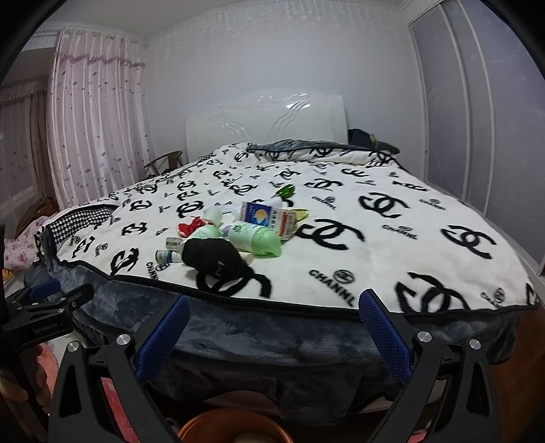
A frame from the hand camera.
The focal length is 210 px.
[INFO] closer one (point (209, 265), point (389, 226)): Point (209, 265)
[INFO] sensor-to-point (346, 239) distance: 0.320 m
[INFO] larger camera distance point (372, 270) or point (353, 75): Point (353, 75)
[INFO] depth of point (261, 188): 0.635 m
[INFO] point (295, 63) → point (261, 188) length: 2.054 m
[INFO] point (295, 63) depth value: 1.699 m
